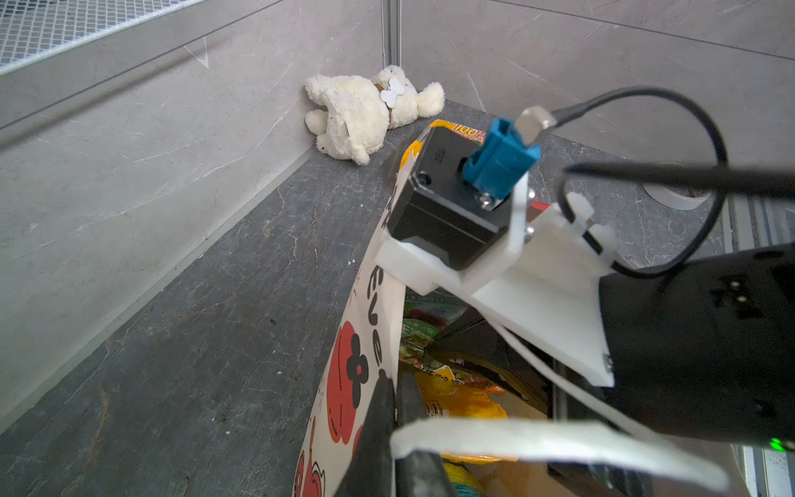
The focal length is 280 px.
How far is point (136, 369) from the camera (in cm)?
34.7
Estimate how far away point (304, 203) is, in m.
0.497
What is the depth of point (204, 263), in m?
0.429
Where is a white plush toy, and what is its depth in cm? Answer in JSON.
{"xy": [368, 106], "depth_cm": 50.7}
